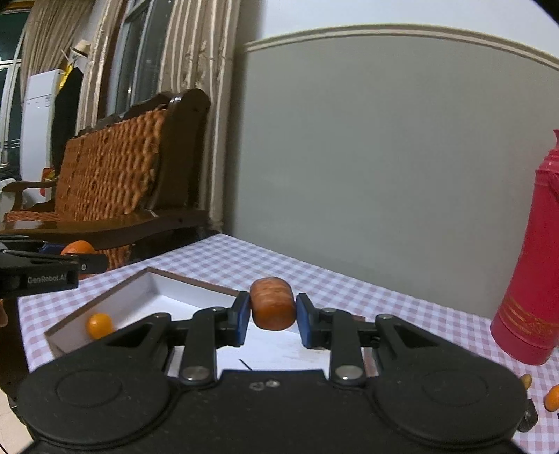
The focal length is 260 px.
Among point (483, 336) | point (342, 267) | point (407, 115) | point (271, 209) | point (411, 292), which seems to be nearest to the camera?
point (483, 336)

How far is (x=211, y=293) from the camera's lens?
1.154 ft

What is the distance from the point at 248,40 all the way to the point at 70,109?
1.790 metres

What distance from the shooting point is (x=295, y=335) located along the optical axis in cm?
32.8

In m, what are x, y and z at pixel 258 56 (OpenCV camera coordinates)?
(-0.048, -0.493, 0.587)

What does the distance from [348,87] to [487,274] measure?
481mm

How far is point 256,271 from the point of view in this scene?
0.512 meters

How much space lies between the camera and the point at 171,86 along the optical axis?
680 mm

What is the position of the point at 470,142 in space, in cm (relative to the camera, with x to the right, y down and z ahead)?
(36.4, -17.7, 36.0)

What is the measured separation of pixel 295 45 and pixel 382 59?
22.9 cm

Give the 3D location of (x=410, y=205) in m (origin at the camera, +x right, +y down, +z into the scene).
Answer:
(0.265, -0.063, 0.461)

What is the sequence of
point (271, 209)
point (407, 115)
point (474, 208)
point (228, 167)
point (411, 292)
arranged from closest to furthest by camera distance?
point (474, 208) → point (407, 115) → point (411, 292) → point (271, 209) → point (228, 167)

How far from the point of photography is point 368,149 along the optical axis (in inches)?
19.21

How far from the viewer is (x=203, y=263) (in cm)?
51.7

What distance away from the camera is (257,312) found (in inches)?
5.05

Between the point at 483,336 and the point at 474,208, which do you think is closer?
the point at 483,336

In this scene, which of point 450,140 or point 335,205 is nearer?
point 450,140

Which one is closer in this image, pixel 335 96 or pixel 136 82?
pixel 335 96

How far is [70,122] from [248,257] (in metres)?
2.013

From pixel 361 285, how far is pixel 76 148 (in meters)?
1.657

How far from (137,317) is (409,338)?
0.350 metres

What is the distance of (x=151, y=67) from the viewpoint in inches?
44.78

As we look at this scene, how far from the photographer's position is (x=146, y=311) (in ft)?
1.103
